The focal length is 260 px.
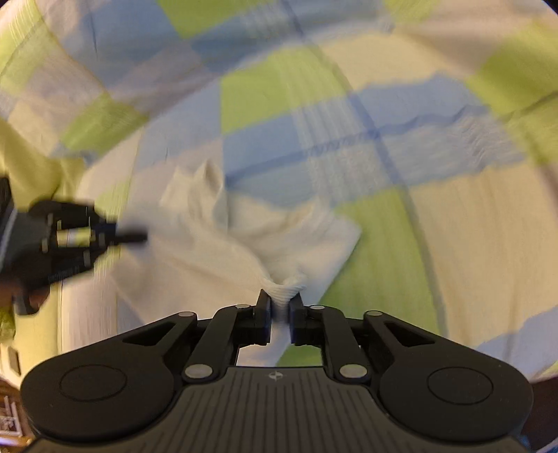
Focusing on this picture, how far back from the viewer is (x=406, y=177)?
0.204 m

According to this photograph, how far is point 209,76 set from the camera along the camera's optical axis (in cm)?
37.5

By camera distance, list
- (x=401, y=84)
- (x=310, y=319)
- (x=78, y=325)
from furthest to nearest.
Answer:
(x=78, y=325), (x=401, y=84), (x=310, y=319)

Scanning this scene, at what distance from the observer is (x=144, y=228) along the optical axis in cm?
20.9

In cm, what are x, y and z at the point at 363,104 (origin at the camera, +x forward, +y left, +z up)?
(25.4, -9.6, 15.0)

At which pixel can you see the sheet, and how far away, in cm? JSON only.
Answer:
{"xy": [401, 265], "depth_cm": 18.1}

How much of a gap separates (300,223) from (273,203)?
0.058m

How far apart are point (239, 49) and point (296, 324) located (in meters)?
0.437

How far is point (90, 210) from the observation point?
22.3 cm

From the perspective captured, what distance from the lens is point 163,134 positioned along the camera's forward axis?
1.218 feet

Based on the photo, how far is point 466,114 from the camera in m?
0.197

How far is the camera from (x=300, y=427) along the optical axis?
0.130ft

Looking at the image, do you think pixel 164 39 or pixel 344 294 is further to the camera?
pixel 164 39

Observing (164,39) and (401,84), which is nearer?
(401,84)

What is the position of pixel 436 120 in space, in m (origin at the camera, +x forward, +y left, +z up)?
(0.210, -0.161, 0.119)

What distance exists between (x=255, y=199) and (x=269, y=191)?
0.016 meters

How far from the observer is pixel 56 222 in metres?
0.199

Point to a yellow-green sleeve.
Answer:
(24, 163)

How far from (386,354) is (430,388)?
17 millimetres
